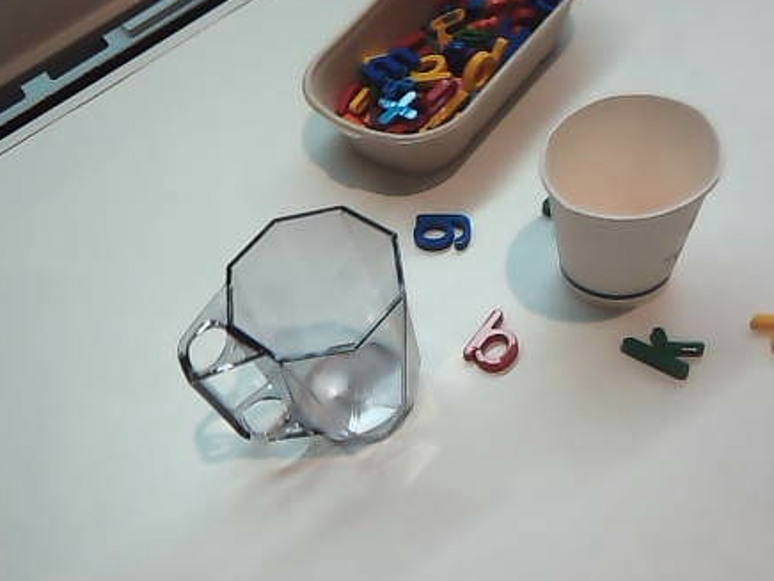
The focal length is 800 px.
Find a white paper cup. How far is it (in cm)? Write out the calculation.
Location: (631, 166)
Endpoints: (570, 284), (663, 98)
Span in the image = √((663 - 570)² + (284 - 98)²) = 208 px
Physical span ≈ 9.4 cm
Depth = focal length × physical span / span in the image = 800 × 9.4 / 208 = 36.2 cm
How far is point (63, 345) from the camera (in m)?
0.491
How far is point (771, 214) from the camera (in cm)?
41.3
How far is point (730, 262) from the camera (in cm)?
40.5
